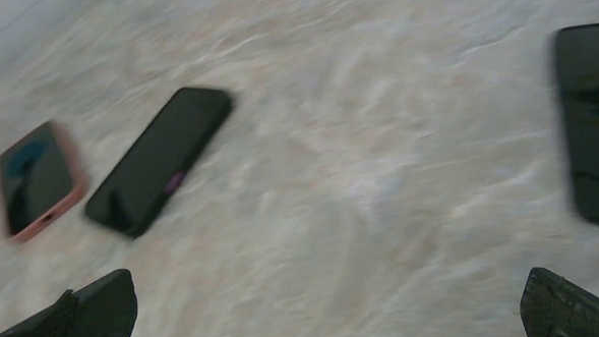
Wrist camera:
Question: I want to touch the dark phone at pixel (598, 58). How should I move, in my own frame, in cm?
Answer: right: 17.2 / up: 1.3 / forward: 18.2

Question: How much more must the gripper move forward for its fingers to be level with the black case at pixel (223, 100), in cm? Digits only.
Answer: 26.3

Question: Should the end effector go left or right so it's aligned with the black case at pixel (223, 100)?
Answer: left

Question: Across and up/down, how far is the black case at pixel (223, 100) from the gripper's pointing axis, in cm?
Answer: left: 9.2 / down: 4.5

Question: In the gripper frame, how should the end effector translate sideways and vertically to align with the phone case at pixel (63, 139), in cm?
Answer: left: 27.1 / down: 9.9

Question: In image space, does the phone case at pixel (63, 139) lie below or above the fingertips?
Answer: above

